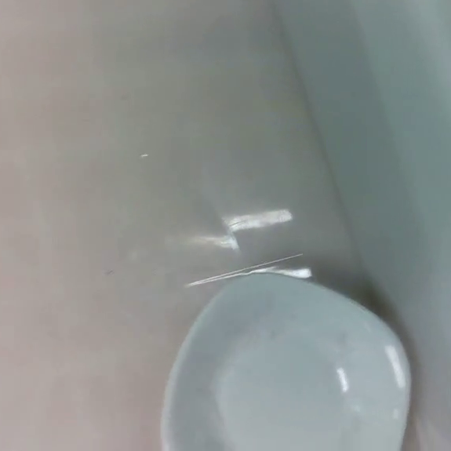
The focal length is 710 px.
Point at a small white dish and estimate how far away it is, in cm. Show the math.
Position in the image: (290, 383)
Edge pixels: (175, 363), (407, 363)
Apparent size = 407 - 175 = 232 px
Actual size ≈ 12.3 cm
Depth = focal length · actual size / apparent size = 710 · 12.3 / 232 = 37.6 cm
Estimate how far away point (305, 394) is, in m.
0.39
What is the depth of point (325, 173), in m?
0.44
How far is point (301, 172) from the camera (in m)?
0.44
